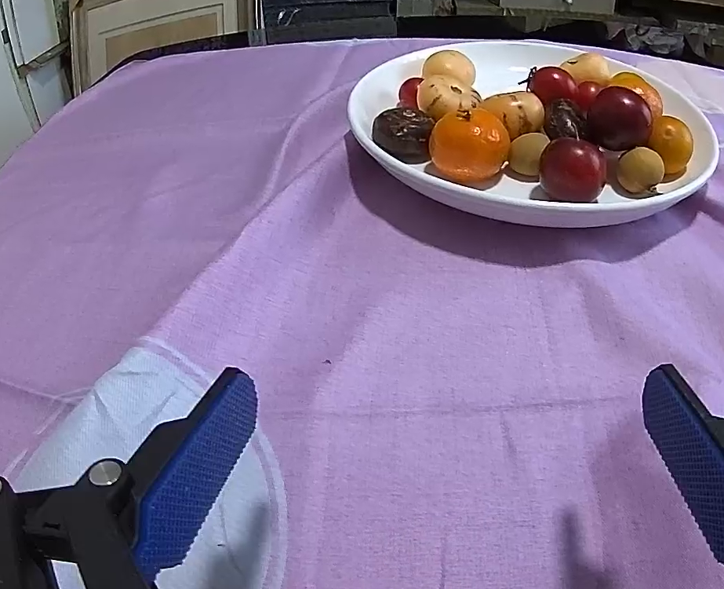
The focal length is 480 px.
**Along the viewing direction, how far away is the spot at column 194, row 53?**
56.8 centimetres

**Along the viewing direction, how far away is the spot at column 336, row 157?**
29.8 centimetres

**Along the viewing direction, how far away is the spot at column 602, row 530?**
14.1 centimetres

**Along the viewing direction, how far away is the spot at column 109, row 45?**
118.1 centimetres

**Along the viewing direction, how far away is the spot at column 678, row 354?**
18.0 centimetres

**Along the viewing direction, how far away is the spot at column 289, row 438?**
18.6 centimetres

